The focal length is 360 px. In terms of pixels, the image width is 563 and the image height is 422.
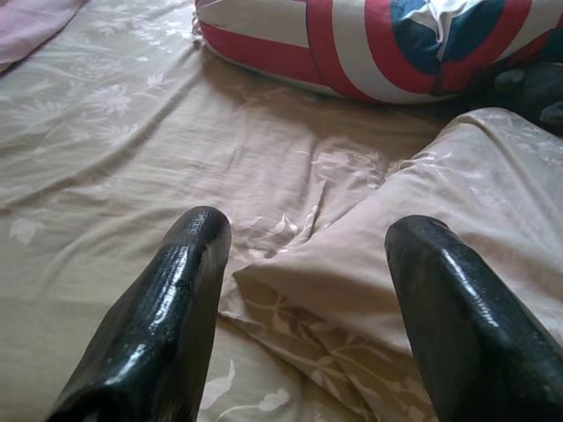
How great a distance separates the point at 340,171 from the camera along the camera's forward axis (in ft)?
1.995

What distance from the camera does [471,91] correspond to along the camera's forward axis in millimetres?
703

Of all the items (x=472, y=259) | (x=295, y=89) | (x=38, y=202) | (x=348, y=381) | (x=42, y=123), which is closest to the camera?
(x=472, y=259)

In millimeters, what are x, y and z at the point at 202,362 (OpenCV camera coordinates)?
(-17, 32, 75)

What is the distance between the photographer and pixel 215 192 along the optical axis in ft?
1.708

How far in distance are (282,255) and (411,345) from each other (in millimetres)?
291

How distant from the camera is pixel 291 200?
21.11 inches

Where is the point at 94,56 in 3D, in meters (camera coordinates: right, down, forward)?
(-0.381, -0.313, 0.700)

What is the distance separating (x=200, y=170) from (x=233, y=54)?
1.044ft

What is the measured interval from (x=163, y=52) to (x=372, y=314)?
0.710 meters

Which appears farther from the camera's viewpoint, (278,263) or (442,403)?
(278,263)

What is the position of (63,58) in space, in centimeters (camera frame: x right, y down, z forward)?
(-42.7, -29.8, 67.4)

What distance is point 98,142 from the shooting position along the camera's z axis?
0.542 metres

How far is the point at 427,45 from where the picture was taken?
0.640 metres

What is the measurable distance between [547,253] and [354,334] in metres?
0.214

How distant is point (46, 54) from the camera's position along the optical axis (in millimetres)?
670

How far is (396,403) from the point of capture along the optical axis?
0.322 metres

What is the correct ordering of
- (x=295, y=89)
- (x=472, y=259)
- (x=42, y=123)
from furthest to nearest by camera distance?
1. (x=295, y=89)
2. (x=42, y=123)
3. (x=472, y=259)

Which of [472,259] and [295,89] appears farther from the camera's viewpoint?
[295,89]

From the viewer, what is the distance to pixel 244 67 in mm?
749

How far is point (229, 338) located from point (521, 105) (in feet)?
2.137

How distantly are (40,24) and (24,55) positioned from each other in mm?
97

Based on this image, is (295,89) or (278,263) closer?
(278,263)
